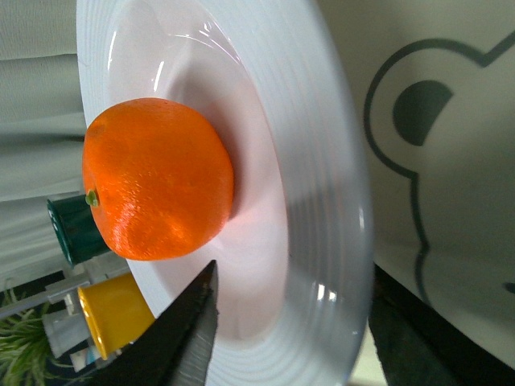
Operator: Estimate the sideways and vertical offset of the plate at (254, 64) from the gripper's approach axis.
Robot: left 1 centimeter; up 6 centimeters
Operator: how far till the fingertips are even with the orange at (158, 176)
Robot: approx. 3 centimeters
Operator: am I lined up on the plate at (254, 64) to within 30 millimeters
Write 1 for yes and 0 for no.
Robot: 0
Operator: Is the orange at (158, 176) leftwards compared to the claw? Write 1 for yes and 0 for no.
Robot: 1
